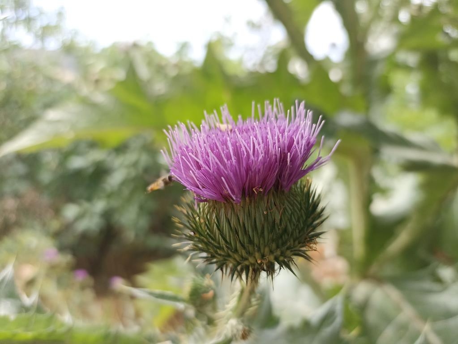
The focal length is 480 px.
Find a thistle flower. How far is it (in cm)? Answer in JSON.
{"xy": [249, 186], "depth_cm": 11.5}
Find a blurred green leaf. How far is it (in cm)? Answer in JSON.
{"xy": [157, 295], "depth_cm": 11.6}
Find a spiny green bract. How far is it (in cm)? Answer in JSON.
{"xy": [254, 230], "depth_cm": 11.4}
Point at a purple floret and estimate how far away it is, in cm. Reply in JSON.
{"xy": [245, 153], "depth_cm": 11.3}
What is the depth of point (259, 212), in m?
0.115
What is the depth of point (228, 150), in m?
0.115
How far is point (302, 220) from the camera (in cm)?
11.6
